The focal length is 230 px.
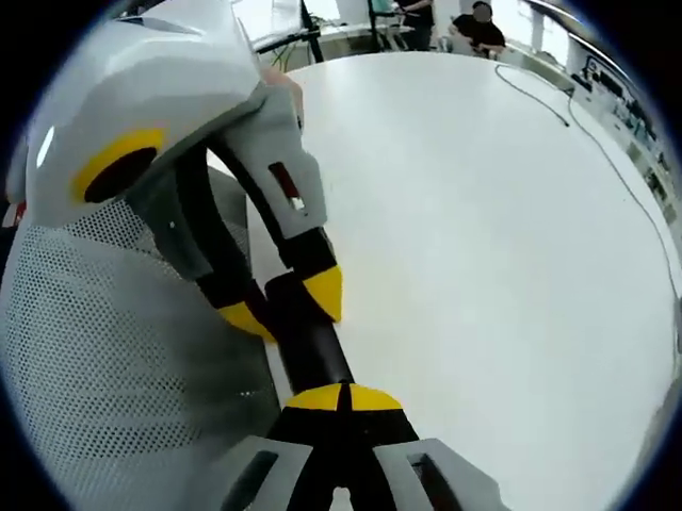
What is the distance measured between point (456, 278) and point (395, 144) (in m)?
0.16

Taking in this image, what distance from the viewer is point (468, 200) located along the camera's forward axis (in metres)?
0.17

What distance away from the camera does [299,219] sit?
0.327 feet

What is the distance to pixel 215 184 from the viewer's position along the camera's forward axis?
0.649ft

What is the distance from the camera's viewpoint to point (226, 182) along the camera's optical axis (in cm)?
21.1

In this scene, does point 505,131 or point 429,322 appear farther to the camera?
point 505,131

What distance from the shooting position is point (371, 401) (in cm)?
8.7

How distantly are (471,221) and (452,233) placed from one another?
24 mm

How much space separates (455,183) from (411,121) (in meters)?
0.12

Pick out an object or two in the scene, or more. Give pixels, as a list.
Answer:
- thin dark cable [613, 165]
- seated person [480, 30]

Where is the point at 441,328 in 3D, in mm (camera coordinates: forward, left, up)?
(138, -67, -36)

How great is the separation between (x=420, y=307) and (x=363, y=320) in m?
0.04

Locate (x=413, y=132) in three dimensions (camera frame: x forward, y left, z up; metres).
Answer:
(0.218, -0.086, 0.169)

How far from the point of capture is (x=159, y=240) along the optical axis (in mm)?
85

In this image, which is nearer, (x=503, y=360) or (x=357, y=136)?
(x=503, y=360)

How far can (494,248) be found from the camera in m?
0.15

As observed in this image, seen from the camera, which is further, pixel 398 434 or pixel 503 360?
pixel 503 360

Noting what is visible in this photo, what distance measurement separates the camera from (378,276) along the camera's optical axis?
160 millimetres
